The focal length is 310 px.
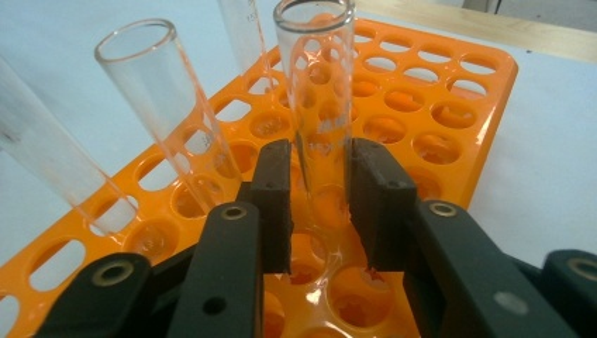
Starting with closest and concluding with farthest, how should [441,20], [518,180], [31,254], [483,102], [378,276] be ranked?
[378,276] → [31,254] → [483,102] → [518,180] → [441,20]

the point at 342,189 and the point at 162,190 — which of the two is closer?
the point at 342,189

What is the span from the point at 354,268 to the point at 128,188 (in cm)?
9.1

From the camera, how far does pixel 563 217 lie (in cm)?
15.3

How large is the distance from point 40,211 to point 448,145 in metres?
0.22

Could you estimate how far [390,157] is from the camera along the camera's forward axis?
0.09 meters

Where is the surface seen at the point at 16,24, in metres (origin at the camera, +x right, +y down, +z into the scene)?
(-0.312, -0.159, 0.338)

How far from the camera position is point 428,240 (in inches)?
2.55

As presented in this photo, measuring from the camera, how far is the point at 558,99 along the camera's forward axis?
0.21 m

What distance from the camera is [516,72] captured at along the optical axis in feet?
0.51

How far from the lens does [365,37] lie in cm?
19.1

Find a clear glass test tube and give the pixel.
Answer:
(314, 106)

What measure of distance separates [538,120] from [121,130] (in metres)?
0.28

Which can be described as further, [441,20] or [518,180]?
[441,20]

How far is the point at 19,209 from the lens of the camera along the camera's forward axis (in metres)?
0.18

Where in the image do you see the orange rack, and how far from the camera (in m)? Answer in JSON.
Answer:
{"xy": [451, 106], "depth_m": 0.139}

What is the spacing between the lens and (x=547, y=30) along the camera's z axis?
302 mm

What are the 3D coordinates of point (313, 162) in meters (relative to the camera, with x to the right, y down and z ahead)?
(0.004, -0.002, 0.082)

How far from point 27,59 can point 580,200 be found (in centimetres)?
44.2
